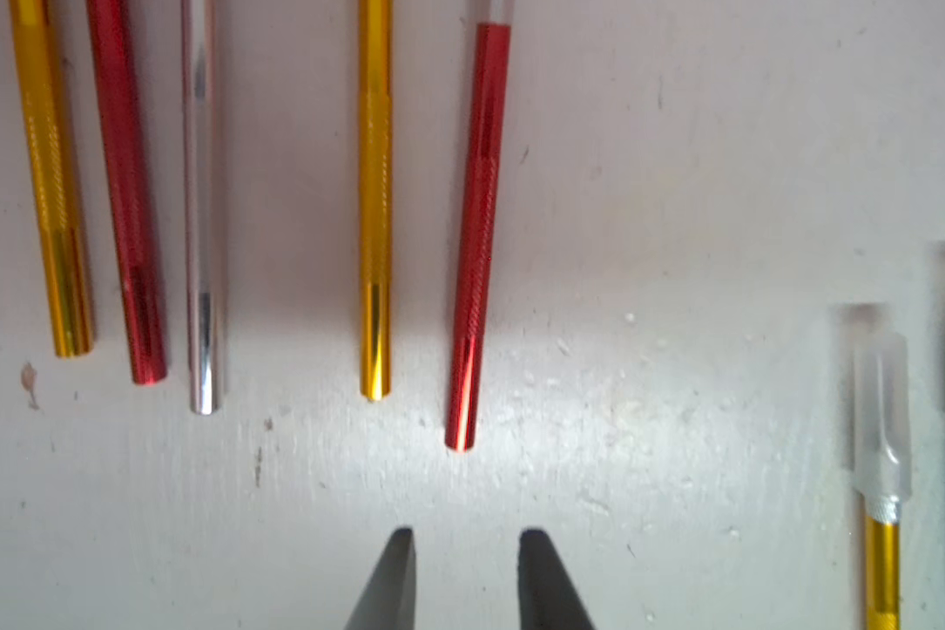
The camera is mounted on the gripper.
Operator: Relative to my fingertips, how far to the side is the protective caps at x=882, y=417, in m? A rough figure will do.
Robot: 0.10 m right
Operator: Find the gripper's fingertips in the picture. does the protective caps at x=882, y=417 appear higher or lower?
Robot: higher
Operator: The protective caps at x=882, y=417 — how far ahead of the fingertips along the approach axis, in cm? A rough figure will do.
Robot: 5 cm
